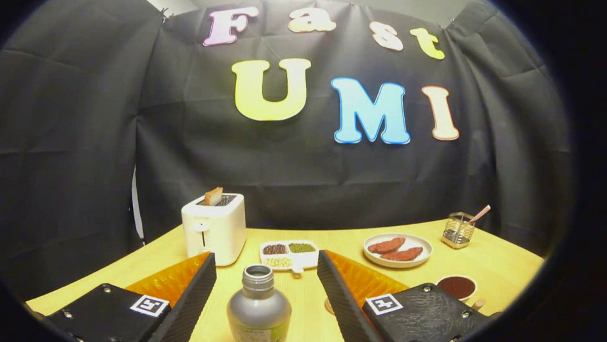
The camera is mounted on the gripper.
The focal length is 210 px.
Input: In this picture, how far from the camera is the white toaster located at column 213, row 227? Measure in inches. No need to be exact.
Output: 15
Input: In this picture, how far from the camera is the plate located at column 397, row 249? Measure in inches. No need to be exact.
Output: 19
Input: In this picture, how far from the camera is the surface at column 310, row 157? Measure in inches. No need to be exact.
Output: 29
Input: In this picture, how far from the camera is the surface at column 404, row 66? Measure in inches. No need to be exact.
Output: 31
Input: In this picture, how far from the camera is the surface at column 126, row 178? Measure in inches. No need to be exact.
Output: 25
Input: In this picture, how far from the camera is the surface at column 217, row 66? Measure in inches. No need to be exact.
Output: 28
